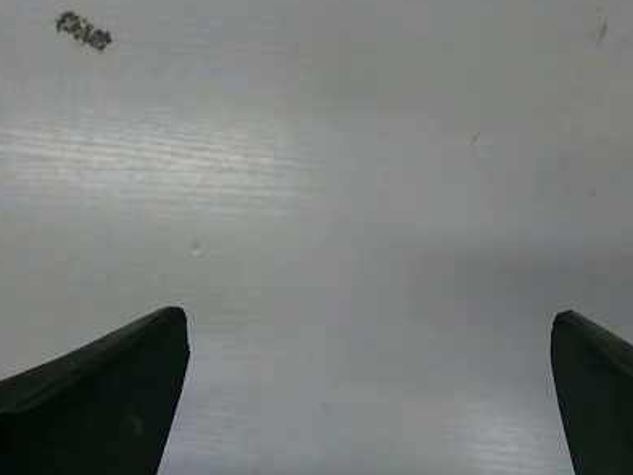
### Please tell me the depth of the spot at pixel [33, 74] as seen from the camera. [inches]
13 in.

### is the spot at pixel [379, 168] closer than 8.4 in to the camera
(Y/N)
N.

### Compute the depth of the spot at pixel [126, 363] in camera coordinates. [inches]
5 in.

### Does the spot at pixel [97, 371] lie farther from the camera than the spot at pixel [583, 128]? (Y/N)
N.

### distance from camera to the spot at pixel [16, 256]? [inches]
14 in.

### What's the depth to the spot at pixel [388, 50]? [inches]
12 in.

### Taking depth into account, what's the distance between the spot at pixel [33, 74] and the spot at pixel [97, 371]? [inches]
11 in.

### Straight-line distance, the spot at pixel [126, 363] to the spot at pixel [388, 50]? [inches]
9 in.

